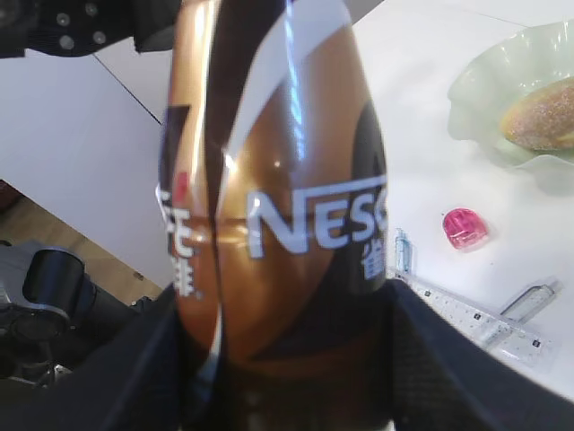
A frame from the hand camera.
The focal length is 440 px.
Q: Seen from the camera, which is farther off, pixel column 393, row 68 or the brown coffee seen at column 279, row 198?
A: pixel column 393, row 68
Q: Work out how far pixel column 393, row 68 is from the brown coffee seen at column 279, row 198. Round it.
A: ~68 centimetres
Q: How far does pixel column 480, row 167 lie from the point of view of this shot? Round it.
A: ~51 centimetres
Q: What's the z-distance of pixel column 465, row 201 from the camera? Round it.
A: ~49 centimetres
Q: Could you work out the distance between pixel column 480, row 167 and pixel column 376, row 392? Round it.
A: ~47 centimetres
Q: i need the depth for pixel column 418, row 403
Round it.
A: ~9 centimetres
Q: From this vantage point, how far off is pixel column 18, row 130? Round it.
A: ~111 centimetres
